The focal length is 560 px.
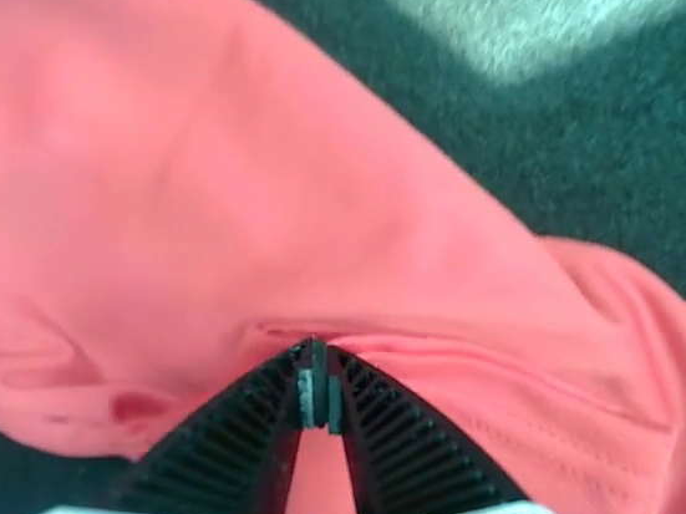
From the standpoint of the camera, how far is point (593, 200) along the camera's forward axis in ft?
0.509

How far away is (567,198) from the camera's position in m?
0.155

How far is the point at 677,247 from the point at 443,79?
8.1cm

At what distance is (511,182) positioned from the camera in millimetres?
153

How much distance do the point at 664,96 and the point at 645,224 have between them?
0.112 ft

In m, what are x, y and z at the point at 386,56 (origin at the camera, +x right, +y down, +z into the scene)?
(0.011, -0.051, 0.144)

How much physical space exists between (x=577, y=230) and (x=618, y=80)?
0.040 meters

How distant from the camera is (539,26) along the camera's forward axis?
0.466 ft

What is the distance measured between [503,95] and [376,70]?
3.3cm

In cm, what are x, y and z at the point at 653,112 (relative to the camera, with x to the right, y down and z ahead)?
(8.0, -3.7, 14.8)

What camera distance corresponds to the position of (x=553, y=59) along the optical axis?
0.144 meters

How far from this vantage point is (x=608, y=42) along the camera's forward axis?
5.64 inches

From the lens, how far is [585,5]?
14.1 cm

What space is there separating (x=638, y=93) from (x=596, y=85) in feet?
0.036

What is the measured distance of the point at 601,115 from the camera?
14.9cm

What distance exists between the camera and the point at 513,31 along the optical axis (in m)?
0.143

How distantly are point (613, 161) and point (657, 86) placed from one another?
21 mm

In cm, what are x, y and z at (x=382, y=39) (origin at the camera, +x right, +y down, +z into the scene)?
(1.0, -5.4, 14.3)
